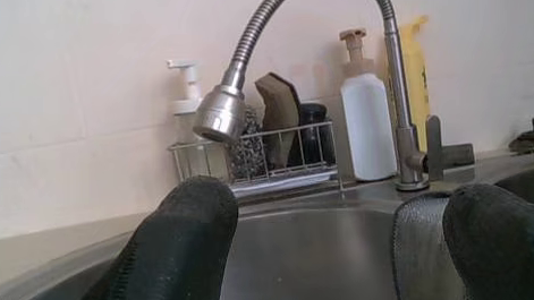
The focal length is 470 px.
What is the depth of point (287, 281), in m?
0.52
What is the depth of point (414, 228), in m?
0.44
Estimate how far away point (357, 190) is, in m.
0.56
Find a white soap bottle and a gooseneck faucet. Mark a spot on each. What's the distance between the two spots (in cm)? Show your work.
White soap bottle: at (363, 93), depth ≈ 57.5 cm
Gooseneck faucet: at (220, 116), depth ≈ 37.2 cm
Gap across the image ≈ 13.9 cm
Depth gap = 57.5 - 37.2 = 20.3 cm
Distance = sqrt(gap across the image^2 + depth gap^2) = sqrt(13.9^2 + 20.3^2) = 24.6 cm
